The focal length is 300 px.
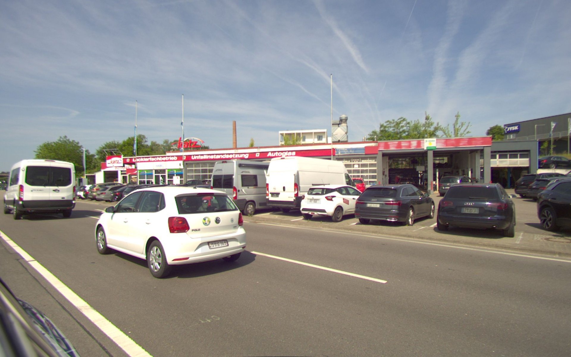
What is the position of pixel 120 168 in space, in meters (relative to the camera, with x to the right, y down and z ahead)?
(-23.89, -1.33, 44.21)

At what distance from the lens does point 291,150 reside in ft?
107

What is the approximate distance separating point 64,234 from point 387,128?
151 feet

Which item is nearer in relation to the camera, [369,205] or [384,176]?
[369,205]

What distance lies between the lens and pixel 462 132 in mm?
45243

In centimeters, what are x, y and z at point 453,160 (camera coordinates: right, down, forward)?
(2332, -221, 4001)

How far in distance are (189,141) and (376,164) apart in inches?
1092

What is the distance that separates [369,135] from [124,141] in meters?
52.9

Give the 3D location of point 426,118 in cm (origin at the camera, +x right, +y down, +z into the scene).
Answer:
(2241, -887, 4566)

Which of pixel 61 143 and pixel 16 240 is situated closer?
pixel 16 240

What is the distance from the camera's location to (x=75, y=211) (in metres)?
12.2

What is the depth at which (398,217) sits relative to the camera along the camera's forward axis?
31.6ft

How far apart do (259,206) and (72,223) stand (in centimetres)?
1075

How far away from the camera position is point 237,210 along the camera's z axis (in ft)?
15.1

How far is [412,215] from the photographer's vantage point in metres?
10.3

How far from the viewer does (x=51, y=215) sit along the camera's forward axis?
12.6 meters

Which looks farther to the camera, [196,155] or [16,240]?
[196,155]

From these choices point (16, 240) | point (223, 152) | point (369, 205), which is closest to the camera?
point (16, 240)

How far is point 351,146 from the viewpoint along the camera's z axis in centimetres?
3640

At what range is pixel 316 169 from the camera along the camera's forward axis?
1475cm

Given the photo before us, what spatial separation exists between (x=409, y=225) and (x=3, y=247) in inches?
444

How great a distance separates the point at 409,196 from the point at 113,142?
244 feet

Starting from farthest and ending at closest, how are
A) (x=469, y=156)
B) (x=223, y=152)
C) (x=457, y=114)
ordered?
1. (x=457, y=114)
2. (x=223, y=152)
3. (x=469, y=156)
